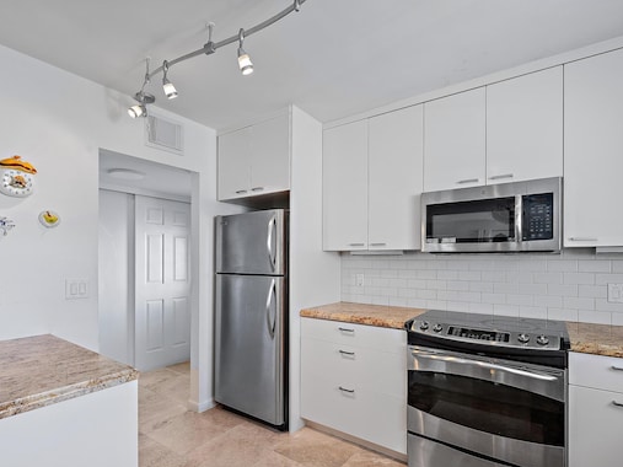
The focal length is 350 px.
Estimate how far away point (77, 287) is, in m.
2.152
